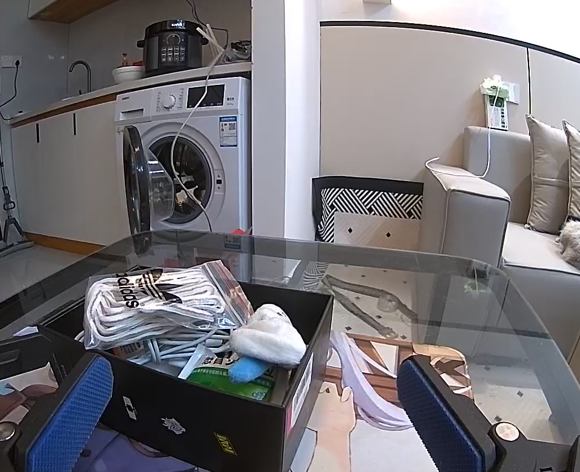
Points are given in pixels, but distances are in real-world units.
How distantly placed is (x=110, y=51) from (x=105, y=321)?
2.392 metres

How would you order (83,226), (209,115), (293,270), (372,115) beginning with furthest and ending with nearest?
1. (83,226)
2. (372,115)
3. (209,115)
4. (293,270)

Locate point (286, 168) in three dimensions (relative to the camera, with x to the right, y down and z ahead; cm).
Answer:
(-1.1, -23.5, 120.5)

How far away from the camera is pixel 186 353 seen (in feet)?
0.742

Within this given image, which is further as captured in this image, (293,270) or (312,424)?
(293,270)

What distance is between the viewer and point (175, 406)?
157 mm

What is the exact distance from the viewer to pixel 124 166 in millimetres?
1303

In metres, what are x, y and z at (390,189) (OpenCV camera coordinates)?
(0.481, -0.222, 1.598)

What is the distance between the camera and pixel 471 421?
0.224 ft

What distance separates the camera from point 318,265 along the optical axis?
547 mm

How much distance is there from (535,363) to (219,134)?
3.781ft

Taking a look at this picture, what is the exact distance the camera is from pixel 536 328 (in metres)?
0.329

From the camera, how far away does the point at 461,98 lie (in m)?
1.385

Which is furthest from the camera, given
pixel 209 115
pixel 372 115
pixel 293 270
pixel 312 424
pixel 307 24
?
pixel 372 115

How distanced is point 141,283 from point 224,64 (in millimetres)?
1260

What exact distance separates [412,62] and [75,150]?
5.737ft

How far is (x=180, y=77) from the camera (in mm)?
1227

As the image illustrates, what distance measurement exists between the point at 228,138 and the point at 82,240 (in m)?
1.166

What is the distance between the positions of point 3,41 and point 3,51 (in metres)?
0.073

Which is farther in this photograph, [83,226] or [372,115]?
[83,226]

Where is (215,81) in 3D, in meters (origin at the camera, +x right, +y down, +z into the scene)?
(-0.256, -0.558, 1.141)

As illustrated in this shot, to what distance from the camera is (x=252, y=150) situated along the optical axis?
3.967ft

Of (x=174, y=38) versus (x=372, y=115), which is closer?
(x=174, y=38)
